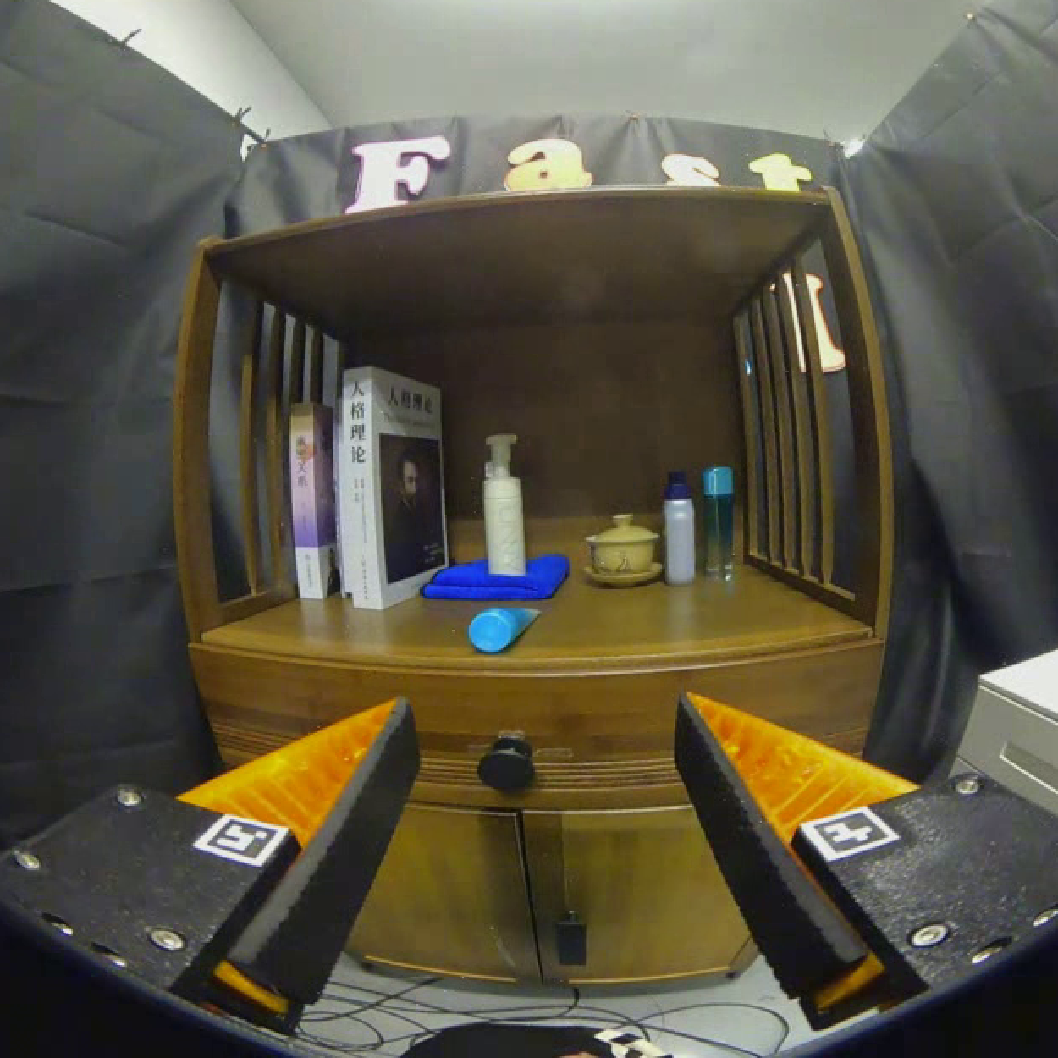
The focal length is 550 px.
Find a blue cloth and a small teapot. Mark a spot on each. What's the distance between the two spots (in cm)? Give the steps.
Blue cloth: pixel (461, 581), depth ~ 56.9 cm
Small teapot: pixel (627, 544), depth ~ 57.7 cm
Difference across the image ~ 18.0 cm
Depth difference = 57.7 - 56.9 = 0.8 cm
Distance = sqrt(difference across the image**2 + depth difference**2) = sqrt(18.0**2 + 0.8**2) = 18.0 cm
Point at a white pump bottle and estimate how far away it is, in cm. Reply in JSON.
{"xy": [498, 493], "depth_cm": 61.3}
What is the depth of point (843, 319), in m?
0.370
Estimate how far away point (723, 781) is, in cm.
10.0
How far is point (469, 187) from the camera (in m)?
1.236
